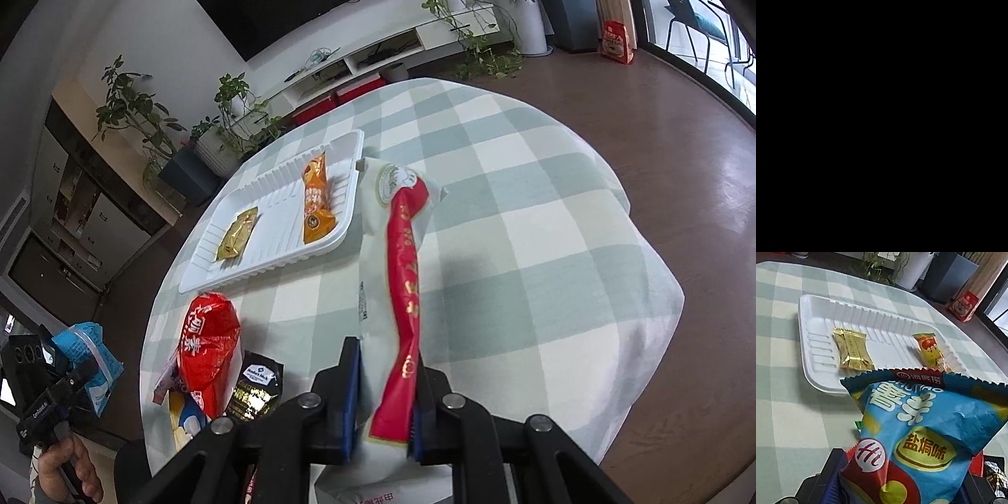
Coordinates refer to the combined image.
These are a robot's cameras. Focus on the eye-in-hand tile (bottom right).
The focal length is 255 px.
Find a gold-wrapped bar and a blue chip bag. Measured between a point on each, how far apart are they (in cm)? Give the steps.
Gold-wrapped bar: at (852, 349), depth ≈ 35.8 cm
Blue chip bag: at (923, 452), depth ≈ 9.1 cm
Difference in the image plane ≈ 10.9 cm
Depth difference = 35.8 - 9.1 = 26.7 cm
Total distance = √(difference in the image plane² + depth difference²) = √(10.9² + 26.7²) = 28.8 cm
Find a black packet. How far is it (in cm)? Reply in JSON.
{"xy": [997, 479], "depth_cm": 28.2}
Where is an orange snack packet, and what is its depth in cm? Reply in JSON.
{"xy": [930, 349], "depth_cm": 44.6}
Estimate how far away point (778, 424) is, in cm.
24.3
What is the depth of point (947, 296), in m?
2.595
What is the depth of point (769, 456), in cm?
21.5
